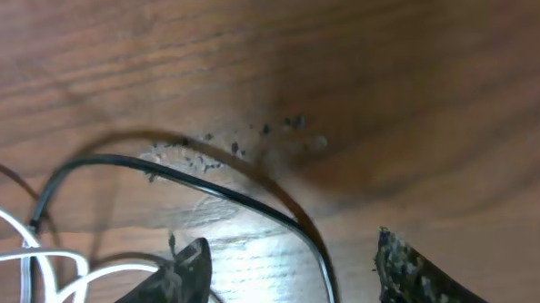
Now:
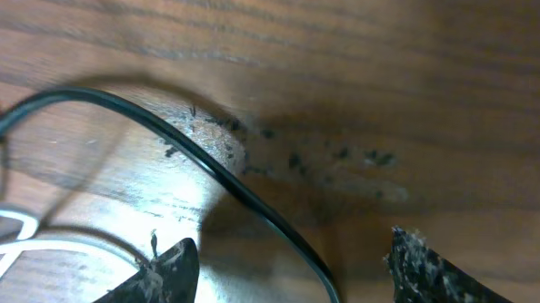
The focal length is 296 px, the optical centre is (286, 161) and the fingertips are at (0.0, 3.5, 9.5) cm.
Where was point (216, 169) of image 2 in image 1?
[186, 178]
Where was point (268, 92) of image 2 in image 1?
[197, 110]
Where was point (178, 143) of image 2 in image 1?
[154, 170]
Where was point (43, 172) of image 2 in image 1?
[77, 226]
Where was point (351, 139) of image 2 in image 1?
[267, 117]
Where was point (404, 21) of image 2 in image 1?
[261, 19]
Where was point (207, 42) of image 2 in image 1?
[143, 93]
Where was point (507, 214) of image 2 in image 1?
[407, 124]
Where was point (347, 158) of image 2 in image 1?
[270, 131]
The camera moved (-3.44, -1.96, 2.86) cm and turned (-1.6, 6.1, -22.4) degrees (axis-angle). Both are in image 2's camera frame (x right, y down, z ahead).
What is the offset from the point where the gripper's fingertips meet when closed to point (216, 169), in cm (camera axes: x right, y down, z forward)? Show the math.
In image 1: (186, 178)
Lens distortion: small
With the camera's turn undone = (186, 178) rotated by (1.6, -6.1, 22.4) degrees = (153, 123)
Disparity in x = 153 - 216 = -63 px
Pixels from centre = 153 - 286 = -133 px
Depth = (focal length × move right - pixels from centre × move ahead) / disparity = (296 × (-3.44) - (-133) × 2.86) / (-63) = (-1018.24 - (-380.38)) / (-63) = -637.86 / (-63) = 10.1 cm
Right of the camera = (x - centre x) × depth / focal length = (216 - 286) × 10.1 / 296 = -2.4 cm
Down from the camera = (y - centre y) × depth / focal length = (169 - 161) × 10.1 / 296 = 0.3 cm
Offset = (right, down, depth) - fingertips = (-2.4, 0.3, 10.1) - (0.0, 3.5, 9.5) = (-2.4, -3.2, 0.6) cm
Between the fingers? no
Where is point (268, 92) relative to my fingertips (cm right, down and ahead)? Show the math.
In image 1: (197, 110)
Lens distortion: small
With the camera's turn undone = (197, 110) rotated by (1.6, -6.1, 22.4) degrees = (191, 62)
Disparity in x = 191 - 268 = -77 px
Pixels from centre = 191 - 286 = -95 px
Depth = (focal length × move right - pixels from centre × move ahead) / disparity = (296 × (-3.44) - (-95) × 2.86) / (-77) = (-1018.24 - (-271.7)) / (-77) = -746.54 / (-77) = 9.7 cm
Right of the camera = (x - centre x) × depth / focal length = (268 - 286) × 9.7 / 296 = -0.6 cm
Down from the camera = (y - centre y) × depth / focal length = (92 - 161) × 9.7 / 296 = -2.3 cm
Offset = (right, down, depth) - fingertips = (-0.6, -2.3, 9.7) - (0.0, 3.5, 9.5) = (-0.6, -5.8, 0.2) cm
Between the fingers? no
